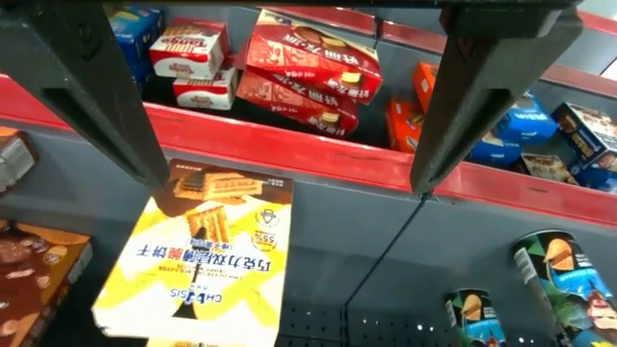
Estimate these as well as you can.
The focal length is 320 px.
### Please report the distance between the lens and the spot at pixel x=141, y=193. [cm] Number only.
31.9

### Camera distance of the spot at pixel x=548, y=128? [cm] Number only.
58.7

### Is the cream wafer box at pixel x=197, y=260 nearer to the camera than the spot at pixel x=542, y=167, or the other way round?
cream wafer box at pixel x=197, y=260

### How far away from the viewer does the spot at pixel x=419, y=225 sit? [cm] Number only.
34.9

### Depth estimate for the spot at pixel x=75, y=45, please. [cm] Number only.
7.3

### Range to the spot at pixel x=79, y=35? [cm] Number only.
7.5

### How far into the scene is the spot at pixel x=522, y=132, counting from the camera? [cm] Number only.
59.1

